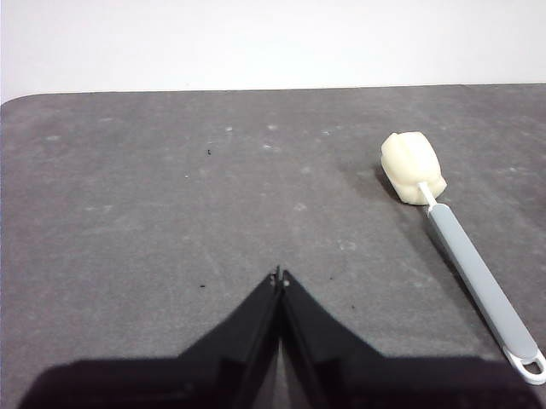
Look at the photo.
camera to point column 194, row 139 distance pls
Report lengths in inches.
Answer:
Roughly 20.9 inches.
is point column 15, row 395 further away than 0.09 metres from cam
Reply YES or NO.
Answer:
YES
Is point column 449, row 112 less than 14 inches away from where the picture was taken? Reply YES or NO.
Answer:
NO
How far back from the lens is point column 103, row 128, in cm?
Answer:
55.6 centimetres or so.
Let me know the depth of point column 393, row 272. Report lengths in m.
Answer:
About 0.314 metres.
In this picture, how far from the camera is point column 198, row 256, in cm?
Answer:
Depth: 32.5 centimetres.
